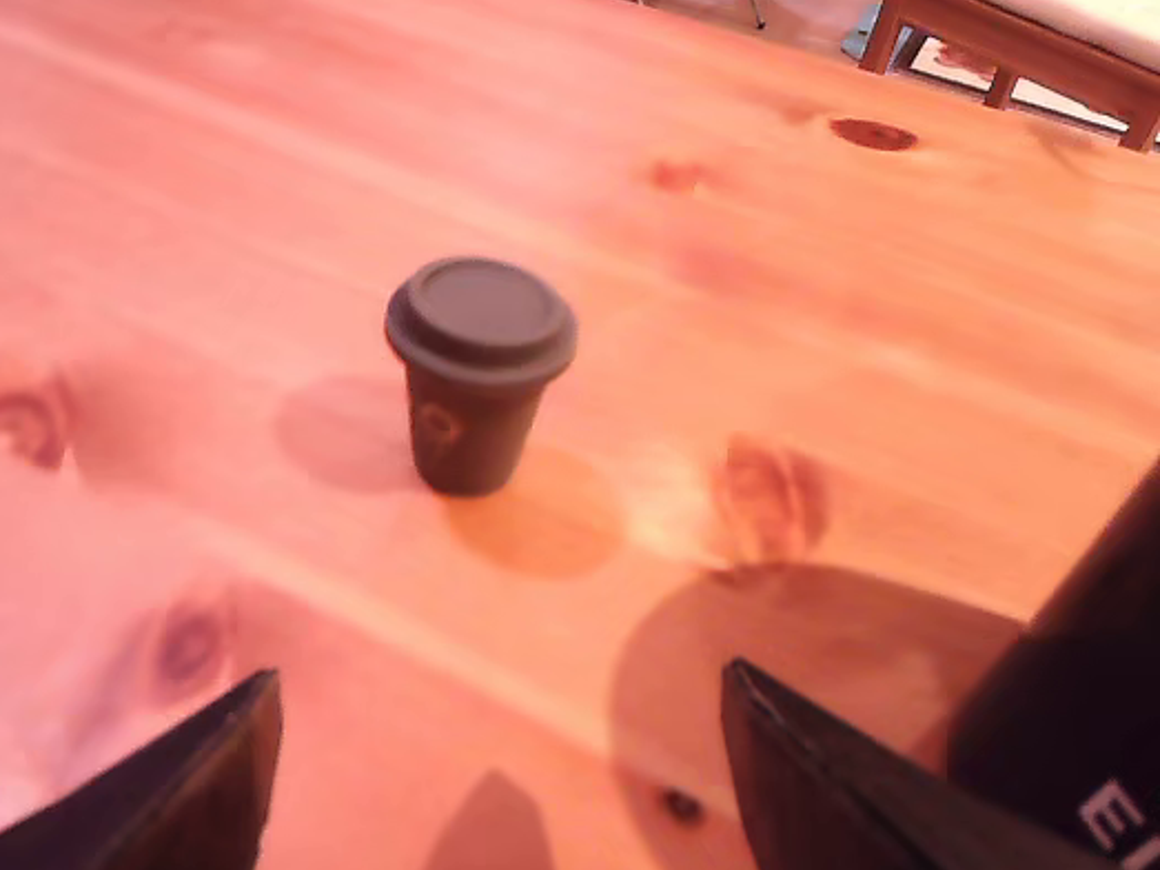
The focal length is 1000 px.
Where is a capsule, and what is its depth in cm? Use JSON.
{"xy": [480, 373], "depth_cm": 18.0}
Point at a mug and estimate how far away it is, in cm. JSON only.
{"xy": [1074, 711], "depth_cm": 14.1}
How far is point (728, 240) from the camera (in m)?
0.291
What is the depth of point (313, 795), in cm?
16.0
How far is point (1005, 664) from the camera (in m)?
0.164
